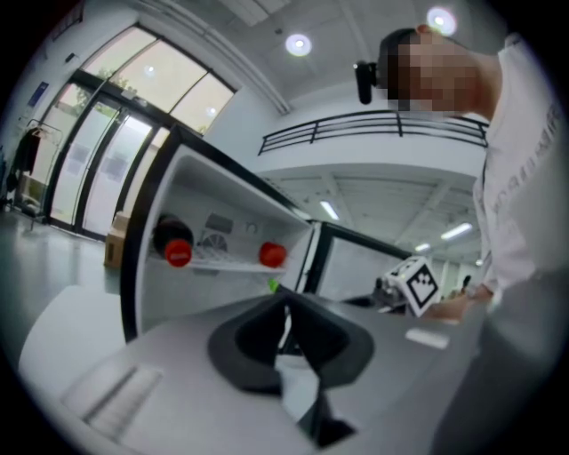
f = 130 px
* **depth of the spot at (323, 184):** 2.87 metres
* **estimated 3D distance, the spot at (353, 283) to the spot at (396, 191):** 2.65 metres
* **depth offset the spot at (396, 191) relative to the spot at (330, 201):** -1.14 metres
